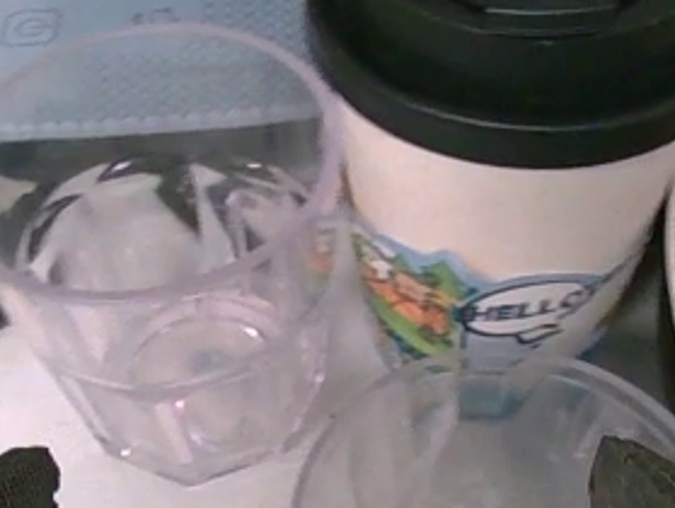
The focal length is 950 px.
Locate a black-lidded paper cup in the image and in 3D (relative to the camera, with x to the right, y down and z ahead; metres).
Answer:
(533, 85), at (0.033, -0.028, 0.167)

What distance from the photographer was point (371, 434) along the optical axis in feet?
0.627

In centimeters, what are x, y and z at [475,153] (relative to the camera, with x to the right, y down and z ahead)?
(2.5, -1.8, 17.3)

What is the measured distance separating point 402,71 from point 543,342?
0.278ft

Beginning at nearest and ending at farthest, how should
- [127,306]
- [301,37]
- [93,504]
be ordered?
1. [127,306]
2. [93,504]
3. [301,37]

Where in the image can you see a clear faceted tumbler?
(139, 267)

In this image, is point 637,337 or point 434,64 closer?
point 434,64

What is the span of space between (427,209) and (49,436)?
13.1 centimetres

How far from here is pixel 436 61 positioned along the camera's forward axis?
6.73 inches

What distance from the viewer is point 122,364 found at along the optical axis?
0.200 meters

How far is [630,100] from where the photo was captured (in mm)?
169

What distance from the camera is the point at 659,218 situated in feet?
0.831

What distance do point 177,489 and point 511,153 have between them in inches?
5.00

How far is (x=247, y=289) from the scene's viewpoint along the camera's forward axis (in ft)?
0.676

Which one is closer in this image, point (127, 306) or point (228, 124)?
point (127, 306)

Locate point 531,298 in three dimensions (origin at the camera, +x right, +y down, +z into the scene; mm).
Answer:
(43, 10, 212)

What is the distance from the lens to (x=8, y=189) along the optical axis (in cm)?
22.7

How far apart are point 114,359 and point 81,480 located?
6.4 cm

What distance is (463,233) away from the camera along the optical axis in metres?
0.194
